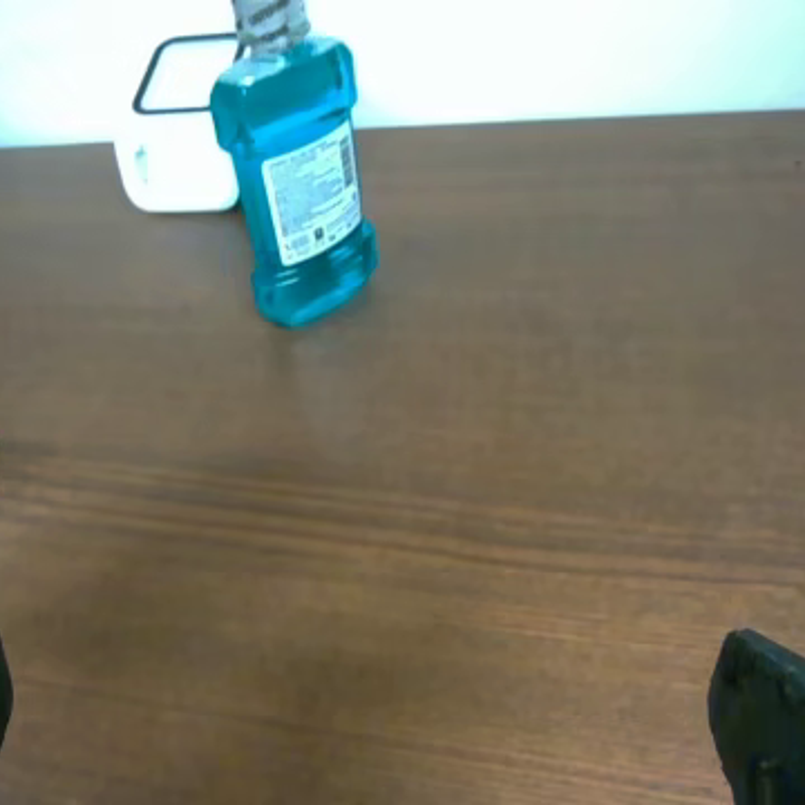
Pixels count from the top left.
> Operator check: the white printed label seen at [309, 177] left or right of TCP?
Left, that's it.
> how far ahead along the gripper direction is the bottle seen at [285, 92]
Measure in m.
About 0.287 m along the axis.
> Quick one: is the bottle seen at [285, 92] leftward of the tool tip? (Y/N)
Y
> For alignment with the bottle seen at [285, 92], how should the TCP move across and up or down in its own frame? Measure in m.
You'd move 0.034 m to the left and 0.062 m up.
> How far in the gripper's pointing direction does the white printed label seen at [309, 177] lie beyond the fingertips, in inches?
Looks like 11.9 in.
